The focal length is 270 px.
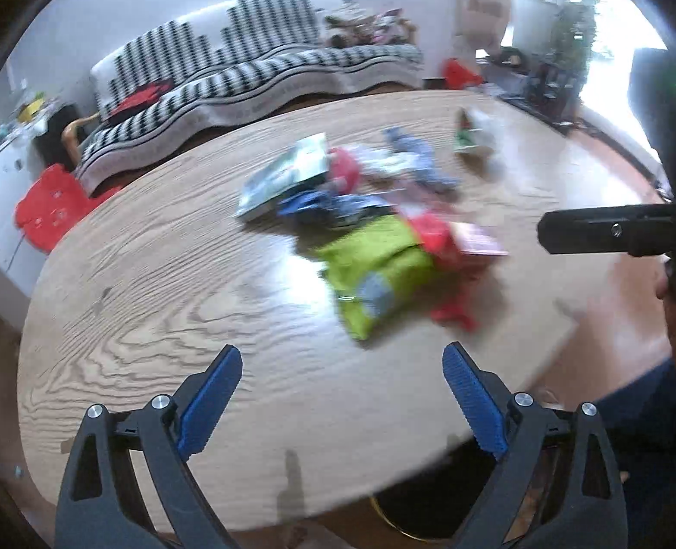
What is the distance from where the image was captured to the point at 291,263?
222 millimetres

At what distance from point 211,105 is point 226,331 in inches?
37.25

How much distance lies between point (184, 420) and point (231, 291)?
0.515 feet

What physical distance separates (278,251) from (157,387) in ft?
0.521

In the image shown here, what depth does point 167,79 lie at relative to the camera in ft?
2.837

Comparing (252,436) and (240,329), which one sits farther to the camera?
(240,329)

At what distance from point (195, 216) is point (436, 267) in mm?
264

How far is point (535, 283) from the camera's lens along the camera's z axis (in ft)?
0.611

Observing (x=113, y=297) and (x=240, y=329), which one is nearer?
(x=240, y=329)

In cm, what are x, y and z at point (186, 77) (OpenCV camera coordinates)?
(-77.7, -100.6, 90.2)

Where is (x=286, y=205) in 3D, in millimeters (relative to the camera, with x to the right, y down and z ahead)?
(-44, -59, 218)

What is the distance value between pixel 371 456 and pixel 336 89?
1.150 m

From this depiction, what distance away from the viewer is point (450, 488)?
0.111 meters

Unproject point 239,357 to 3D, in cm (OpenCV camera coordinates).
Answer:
(-4.4, 3.6, 10.7)

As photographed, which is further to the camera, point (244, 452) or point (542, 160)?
point (542, 160)

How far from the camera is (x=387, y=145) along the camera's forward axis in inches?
12.96

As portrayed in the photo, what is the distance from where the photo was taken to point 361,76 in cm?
89.3

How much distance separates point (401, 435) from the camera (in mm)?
137

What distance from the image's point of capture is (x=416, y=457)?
0.127m

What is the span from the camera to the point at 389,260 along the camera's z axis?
16.8 cm

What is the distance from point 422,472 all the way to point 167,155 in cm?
112.8

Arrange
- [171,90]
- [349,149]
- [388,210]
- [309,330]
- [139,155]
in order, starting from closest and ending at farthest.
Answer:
[309,330]
[388,210]
[349,149]
[139,155]
[171,90]

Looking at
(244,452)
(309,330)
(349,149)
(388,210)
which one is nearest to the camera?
(244,452)
